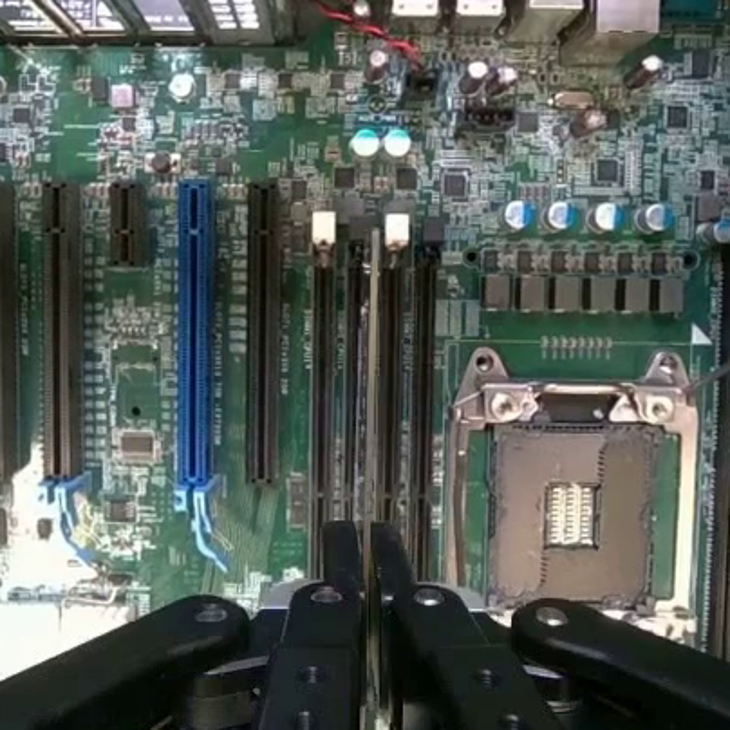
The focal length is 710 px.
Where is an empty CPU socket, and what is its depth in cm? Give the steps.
Position in the image: (573, 508)
Edges: (495, 513), (651, 519)
Size in the image = sqrt((651 - 495)**2 + (519 - 513)**2) = 156 px
Real size ~ 4.8 cm
Distance from the camera = focal length * real size / size in the image = 710 * 4.8 / 156 = 21.8 cm
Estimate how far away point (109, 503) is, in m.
0.223
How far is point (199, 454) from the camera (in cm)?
21.0
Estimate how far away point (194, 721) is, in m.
0.094
